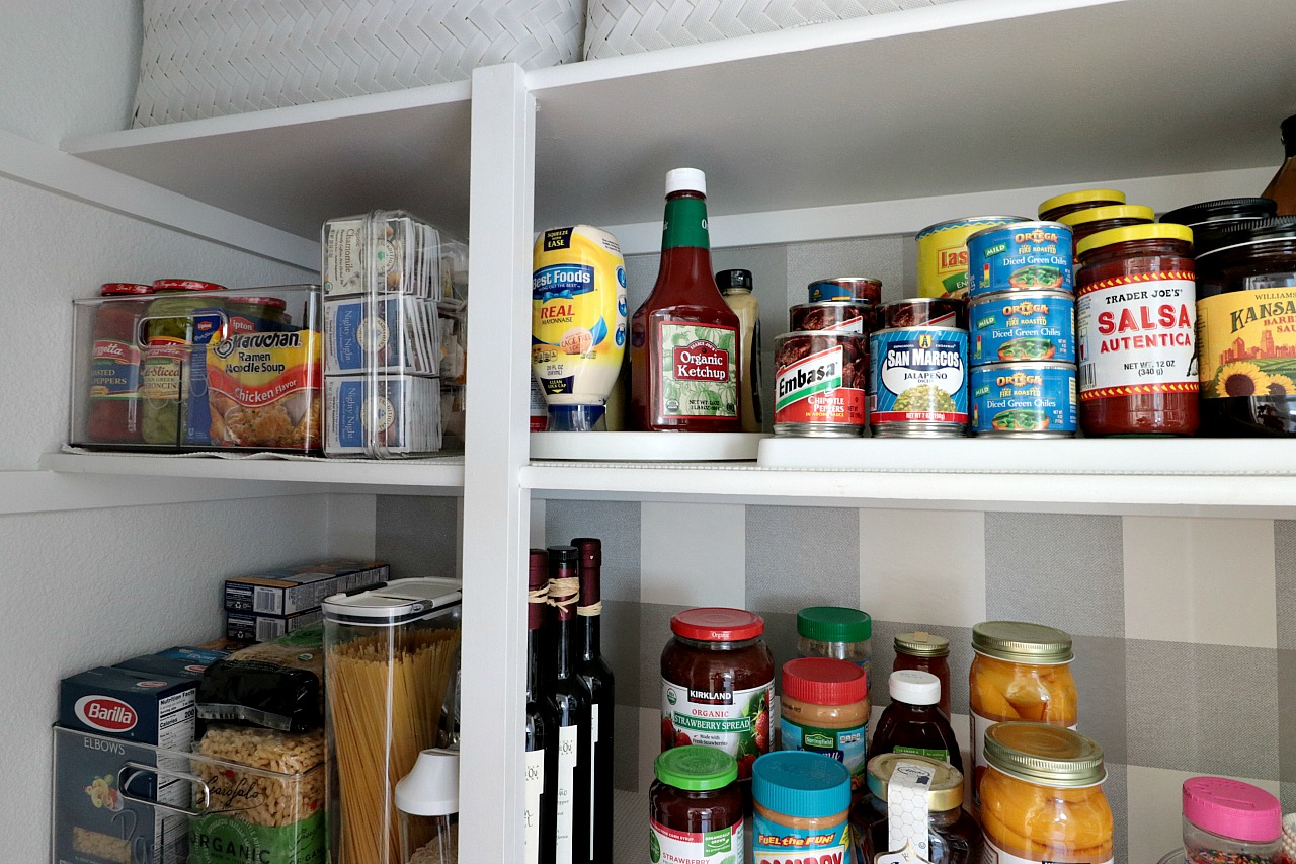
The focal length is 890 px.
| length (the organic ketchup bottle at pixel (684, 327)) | 209 mm |
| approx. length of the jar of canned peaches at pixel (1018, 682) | 157 mm |
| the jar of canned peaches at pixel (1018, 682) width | 90 mm |
